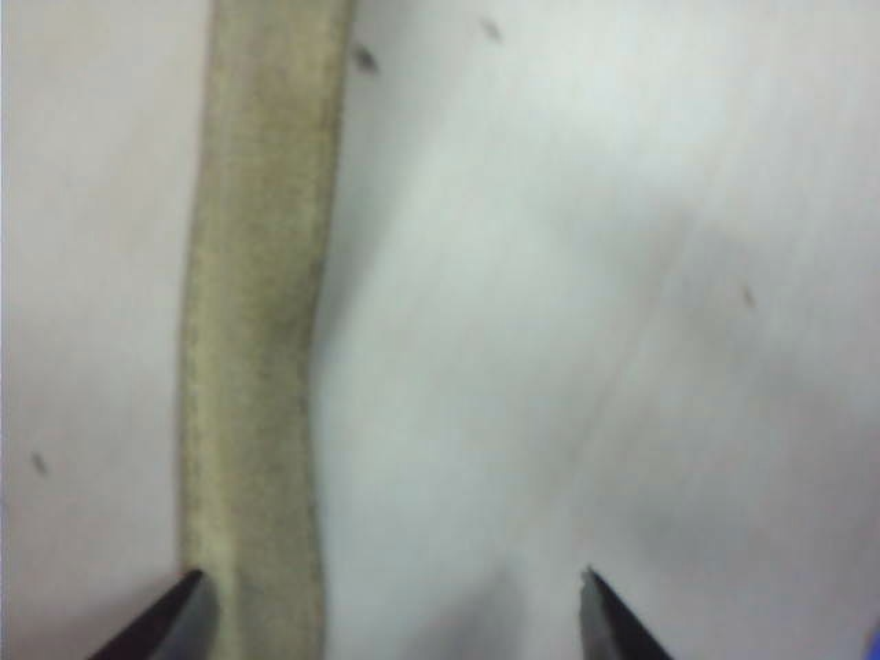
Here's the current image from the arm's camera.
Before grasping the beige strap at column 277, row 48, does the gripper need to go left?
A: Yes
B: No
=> A
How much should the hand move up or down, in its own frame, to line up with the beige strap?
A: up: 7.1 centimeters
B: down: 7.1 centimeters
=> A
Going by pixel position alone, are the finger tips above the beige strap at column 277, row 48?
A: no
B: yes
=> A
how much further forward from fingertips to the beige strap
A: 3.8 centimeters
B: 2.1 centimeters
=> A
